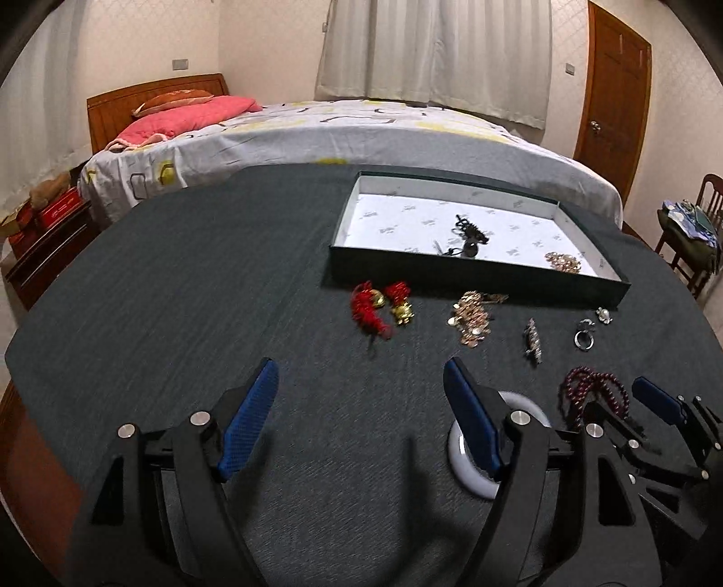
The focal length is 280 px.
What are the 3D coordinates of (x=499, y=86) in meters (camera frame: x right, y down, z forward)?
(0.943, -1.405, 1.342)

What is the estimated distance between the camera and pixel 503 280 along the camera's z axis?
0.722 feet

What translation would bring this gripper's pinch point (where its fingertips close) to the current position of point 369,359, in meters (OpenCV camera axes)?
(0.005, 0.010, 0.052)

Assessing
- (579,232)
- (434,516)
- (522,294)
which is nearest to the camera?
(434,516)

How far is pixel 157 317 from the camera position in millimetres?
200

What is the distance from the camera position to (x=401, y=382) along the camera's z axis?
16.9cm

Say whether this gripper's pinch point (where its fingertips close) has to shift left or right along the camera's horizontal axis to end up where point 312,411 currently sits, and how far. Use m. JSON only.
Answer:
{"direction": "left", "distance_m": 0.029}

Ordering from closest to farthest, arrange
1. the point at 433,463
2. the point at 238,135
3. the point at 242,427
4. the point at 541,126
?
1. the point at 242,427
2. the point at 433,463
3. the point at 238,135
4. the point at 541,126

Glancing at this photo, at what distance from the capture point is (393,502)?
0.366ft

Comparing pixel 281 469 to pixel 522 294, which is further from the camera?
pixel 522 294

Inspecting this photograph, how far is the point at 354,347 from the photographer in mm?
189

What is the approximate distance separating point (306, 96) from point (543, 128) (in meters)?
1.79

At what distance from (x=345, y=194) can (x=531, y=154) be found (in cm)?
49.9

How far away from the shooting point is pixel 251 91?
1658 millimetres

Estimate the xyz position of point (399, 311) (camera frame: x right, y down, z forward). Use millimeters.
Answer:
(28, 15, 209)

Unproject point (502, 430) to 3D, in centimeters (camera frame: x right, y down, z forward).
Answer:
(4.1, 4.1, 6.7)

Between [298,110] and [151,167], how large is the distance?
0.76m

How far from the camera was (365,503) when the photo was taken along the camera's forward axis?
4.39 inches

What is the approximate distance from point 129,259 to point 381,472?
37.5 centimetres

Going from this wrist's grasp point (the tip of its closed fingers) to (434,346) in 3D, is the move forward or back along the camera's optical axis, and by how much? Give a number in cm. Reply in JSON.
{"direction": "forward", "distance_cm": 6.0}

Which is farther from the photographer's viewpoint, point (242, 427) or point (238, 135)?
point (238, 135)

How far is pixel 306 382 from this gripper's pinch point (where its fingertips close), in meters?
0.06

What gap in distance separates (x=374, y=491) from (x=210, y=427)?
0.10 metres

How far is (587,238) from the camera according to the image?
0.937ft

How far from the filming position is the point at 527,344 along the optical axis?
190mm

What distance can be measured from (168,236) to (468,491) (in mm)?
417

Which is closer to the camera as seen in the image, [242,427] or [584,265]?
[242,427]
